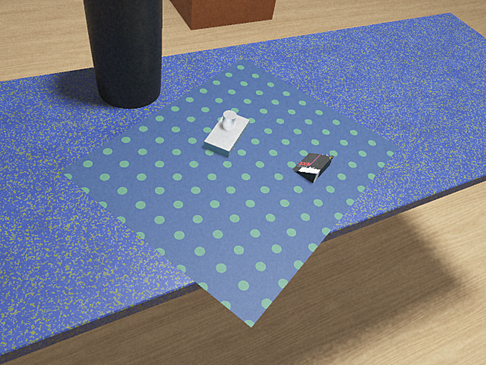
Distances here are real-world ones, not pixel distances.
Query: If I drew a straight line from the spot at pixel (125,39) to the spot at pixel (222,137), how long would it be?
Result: About 10 inches
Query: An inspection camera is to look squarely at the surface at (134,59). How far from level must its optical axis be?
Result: About 1°
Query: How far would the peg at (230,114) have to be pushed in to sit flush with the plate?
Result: About 1 inch
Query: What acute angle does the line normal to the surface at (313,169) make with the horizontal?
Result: About 61°
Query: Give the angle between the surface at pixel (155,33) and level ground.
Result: About 89°
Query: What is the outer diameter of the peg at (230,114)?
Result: About 1 inch
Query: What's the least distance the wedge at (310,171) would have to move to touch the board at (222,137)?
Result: About 5 inches
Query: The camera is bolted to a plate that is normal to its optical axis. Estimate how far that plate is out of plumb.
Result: About 48°
